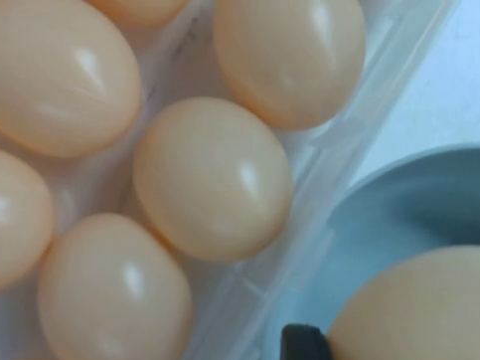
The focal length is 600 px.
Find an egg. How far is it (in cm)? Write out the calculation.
Position in the image: (291, 55)
Opposite edges: (220, 64), (363, 64)
Apparent span = 363 - 220 = 143 px
Real span: about 4.2 cm
Depth = focal length * real span / apparent span = 600 * 4.2 / 143 = 17.6 cm
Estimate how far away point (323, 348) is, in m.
0.104
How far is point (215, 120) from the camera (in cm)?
17.6
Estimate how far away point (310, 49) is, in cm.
17.1
